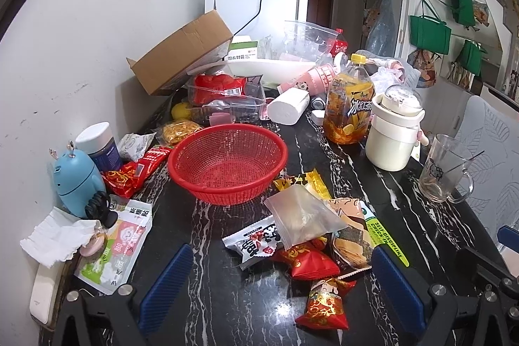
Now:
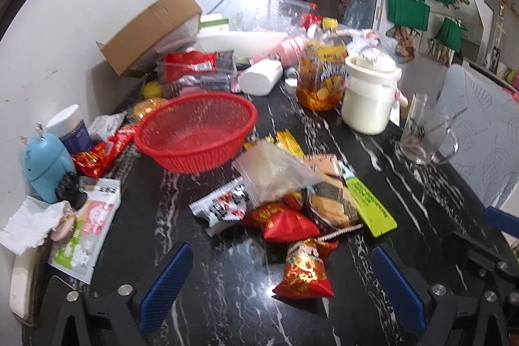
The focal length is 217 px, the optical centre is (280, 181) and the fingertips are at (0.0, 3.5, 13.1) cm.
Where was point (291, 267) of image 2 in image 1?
[313, 302]
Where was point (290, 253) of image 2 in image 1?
[313, 290]
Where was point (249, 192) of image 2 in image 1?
[280, 234]
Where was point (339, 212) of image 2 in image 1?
[359, 253]
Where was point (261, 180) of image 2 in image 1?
[293, 225]
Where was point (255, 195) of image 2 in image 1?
[287, 239]
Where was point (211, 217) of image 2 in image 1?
[244, 253]
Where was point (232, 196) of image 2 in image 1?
[264, 235]
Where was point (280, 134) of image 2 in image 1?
[309, 174]
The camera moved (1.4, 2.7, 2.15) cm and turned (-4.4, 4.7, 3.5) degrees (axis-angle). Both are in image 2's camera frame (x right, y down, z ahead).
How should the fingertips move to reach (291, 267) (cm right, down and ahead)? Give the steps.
Match in image 1: (313, 302)
Lens distortion: too large to triangulate
Estimated depth ≈ 16.4 cm
Right of the camera ≈ 0.9 cm
Down from the camera ≈ 6.9 cm
Offset = (right, down, depth) − fingertips = (0.9, 6.9, 16.4) − (0.0, 3.5, 13.1) = (0.9, 3.4, 3.3) cm
Would the fingertips close on that exact spot? no
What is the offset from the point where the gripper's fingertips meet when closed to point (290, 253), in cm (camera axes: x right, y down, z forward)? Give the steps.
Match in image 1: (313, 290)
Lens distortion: too large to triangulate
Estimated depth ≈ 17.9 cm
Right of the camera ≈ 0.9 cm
Down from the camera ≈ 6.2 cm
Offset = (right, down, depth) − fingertips = (0.9, 6.2, 17.9) − (0.0, 3.5, 13.1) = (0.9, 2.7, 4.8) cm
Would the fingertips close on that exact spot? no
